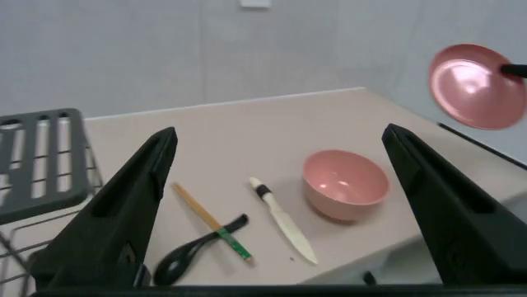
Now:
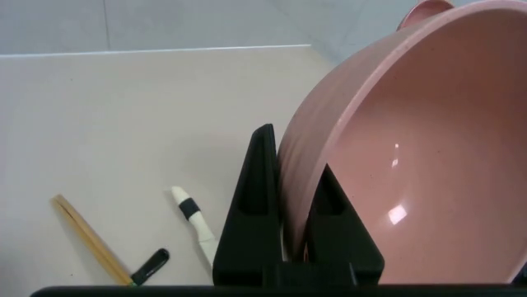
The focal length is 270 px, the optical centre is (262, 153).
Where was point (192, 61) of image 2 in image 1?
[262, 106]
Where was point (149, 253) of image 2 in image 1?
[234, 216]
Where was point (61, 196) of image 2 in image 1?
[176, 182]
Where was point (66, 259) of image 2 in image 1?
[180, 216]
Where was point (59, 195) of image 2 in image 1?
[175, 181]
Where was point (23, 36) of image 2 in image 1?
[156, 98]
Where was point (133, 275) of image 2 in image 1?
[225, 226]
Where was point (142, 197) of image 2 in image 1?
[228, 185]
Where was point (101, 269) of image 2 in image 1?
[202, 223]
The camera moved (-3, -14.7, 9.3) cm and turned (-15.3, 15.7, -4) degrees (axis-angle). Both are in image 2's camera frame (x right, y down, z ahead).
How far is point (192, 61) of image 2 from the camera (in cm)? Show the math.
In image 1: (262, 106)
Lens distortion: small
With the camera's turn undone = (262, 106) rotated by (15.3, -15.7, 4) degrees = (189, 19)
Disparity in y = 19 - 61 = -42 px
Pixels from centre = 19 - 153 = -134 px
Depth = (focal length * move down - pixels from centre * move ahead) / disparity = (270 * (-14.7) - (-134) * 9.3) / (-42) = (-3969 - (-1246.2)) / (-42) = -2722.8 / (-42) = 64.8 cm
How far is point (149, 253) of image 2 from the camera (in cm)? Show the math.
In image 1: (234, 216)
Lens distortion: small
With the camera's turn undone = (234, 216) rotated by (15.3, -15.7, 4) degrees = (154, 139)
Disparity in y = 139 - 253 = -114 px
Pixels from centre = 139 - 153 = -14 px
Depth = (focal length * move down - pixels from centre * move ahead) / disparity = (270 * (-14.7) - (-14) * 9.3) / (-114) = (-3969 - (-130.2)) / (-114) = -3838.8 / (-114) = 33.7 cm
